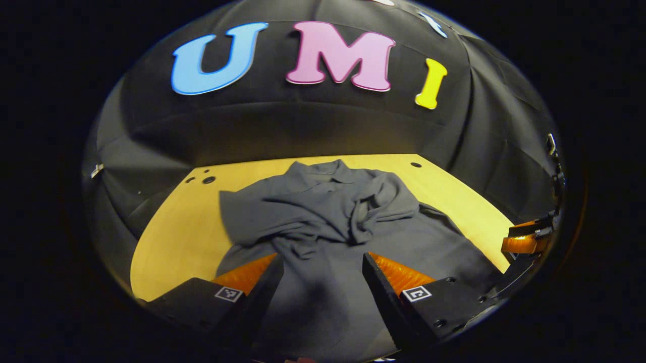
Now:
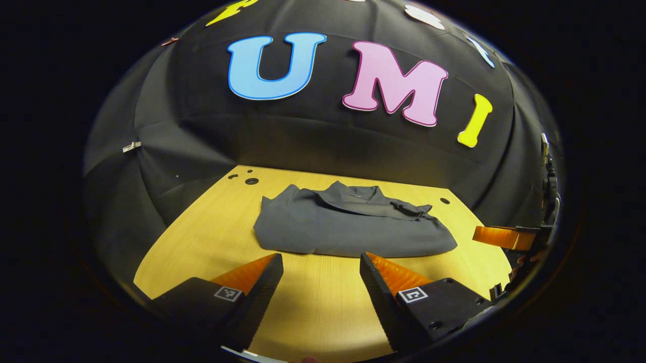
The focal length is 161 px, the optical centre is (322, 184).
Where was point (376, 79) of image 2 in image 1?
[320, 53]
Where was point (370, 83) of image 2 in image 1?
[313, 57]
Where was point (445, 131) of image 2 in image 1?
[401, 95]
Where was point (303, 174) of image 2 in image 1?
[260, 163]
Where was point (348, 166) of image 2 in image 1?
[306, 146]
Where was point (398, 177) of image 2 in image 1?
[361, 149]
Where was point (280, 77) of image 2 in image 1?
[221, 67]
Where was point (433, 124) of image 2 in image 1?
[386, 88]
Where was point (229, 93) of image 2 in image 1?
[173, 93]
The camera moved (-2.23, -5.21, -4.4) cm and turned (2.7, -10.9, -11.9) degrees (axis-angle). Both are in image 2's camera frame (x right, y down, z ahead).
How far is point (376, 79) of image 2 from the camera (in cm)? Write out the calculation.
Same point in image 1: (320, 53)
Lens distortion: too large to triangulate
Estimated depth ≈ 38.1 cm
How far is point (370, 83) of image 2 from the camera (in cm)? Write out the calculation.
Same point in image 1: (313, 57)
Lens distortion: too large to triangulate
Estimated depth ≈ 39.3 cm
